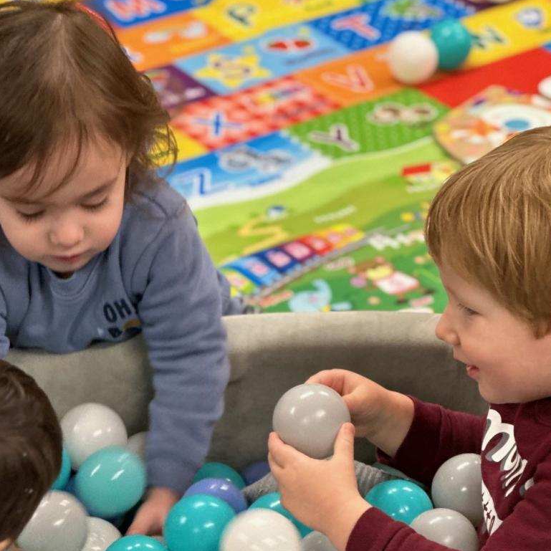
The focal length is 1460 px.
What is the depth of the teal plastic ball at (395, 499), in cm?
139.0
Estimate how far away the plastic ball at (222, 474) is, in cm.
159.3
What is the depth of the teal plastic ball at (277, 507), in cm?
140.5
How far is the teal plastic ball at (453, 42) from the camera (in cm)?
242.2
